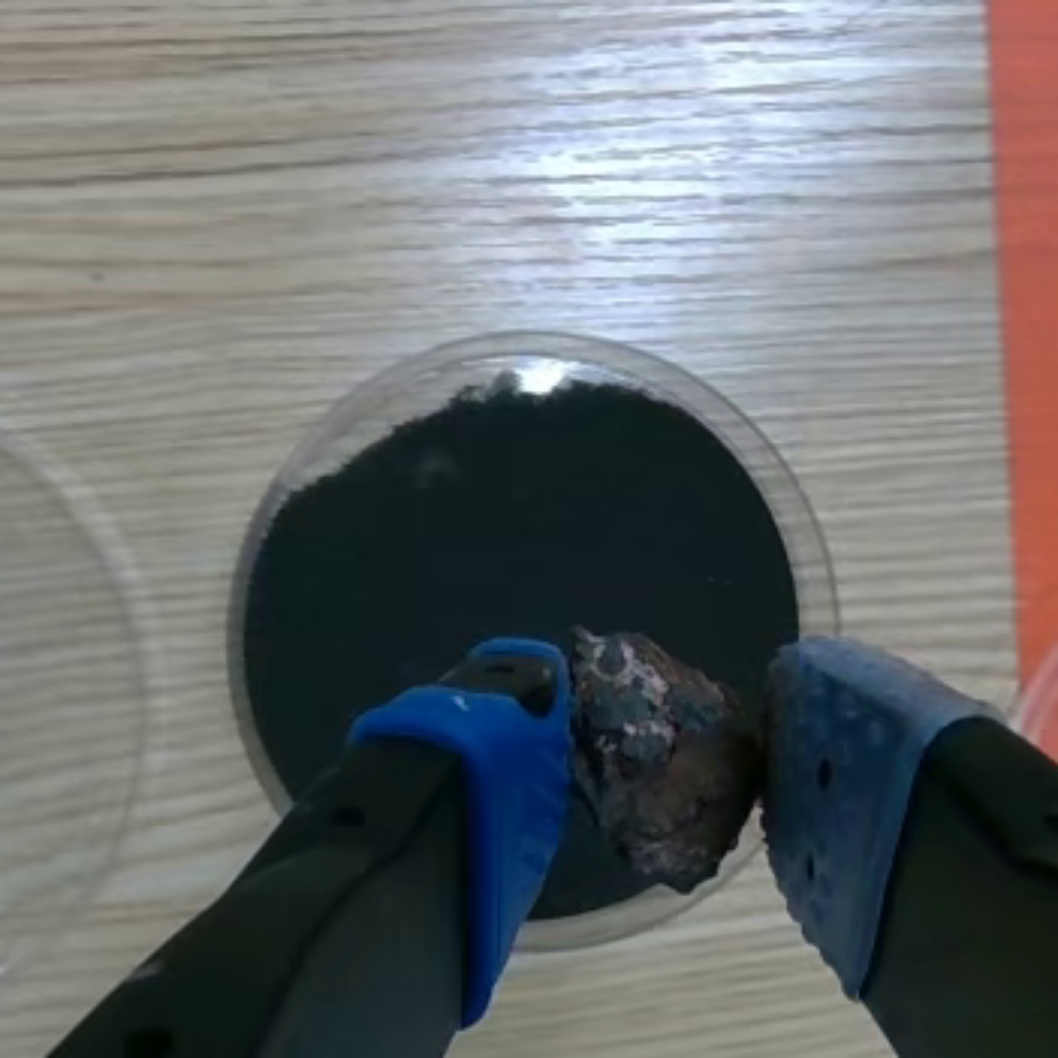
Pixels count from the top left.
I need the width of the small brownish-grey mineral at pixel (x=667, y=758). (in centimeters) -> 2.2 cm
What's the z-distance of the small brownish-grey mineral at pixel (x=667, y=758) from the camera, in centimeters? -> 13.9 cm
